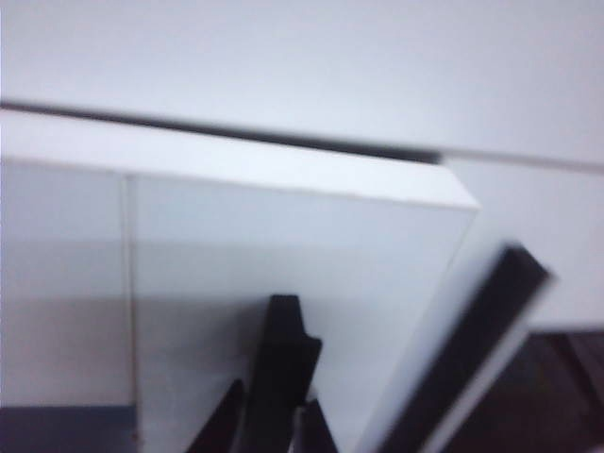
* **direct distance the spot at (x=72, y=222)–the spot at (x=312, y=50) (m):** 0.06
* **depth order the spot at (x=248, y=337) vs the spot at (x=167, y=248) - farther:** spot at (x=248, y=337)
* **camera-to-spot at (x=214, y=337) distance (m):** 0.10
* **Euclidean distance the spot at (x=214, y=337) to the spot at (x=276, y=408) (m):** 0.02
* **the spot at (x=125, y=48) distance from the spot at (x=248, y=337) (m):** 0.07
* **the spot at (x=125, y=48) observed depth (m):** 0.08
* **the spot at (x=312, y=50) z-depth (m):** 0.09
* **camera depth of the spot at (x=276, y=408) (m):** 0.09
